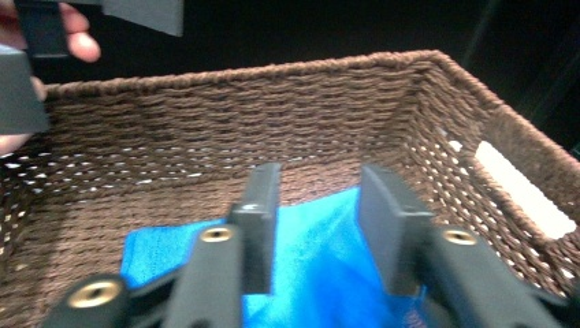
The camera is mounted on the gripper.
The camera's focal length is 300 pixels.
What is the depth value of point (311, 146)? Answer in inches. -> The distance from the camera to point (311, 146) is 12.1 inches.
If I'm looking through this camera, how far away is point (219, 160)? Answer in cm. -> Looking through the camera, point (219, 160) is about 29.3 centimetres away.
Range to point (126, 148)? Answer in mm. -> From where the picture was taken, point (126, 148) is about 261 millimetres away.
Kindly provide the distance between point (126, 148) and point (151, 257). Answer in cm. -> As the crow flies, point (126, 148) to point (151, 257) is 10.0 centimetres.
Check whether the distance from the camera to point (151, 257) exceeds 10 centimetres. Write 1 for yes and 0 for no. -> 1
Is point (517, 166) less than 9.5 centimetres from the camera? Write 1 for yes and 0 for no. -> 0
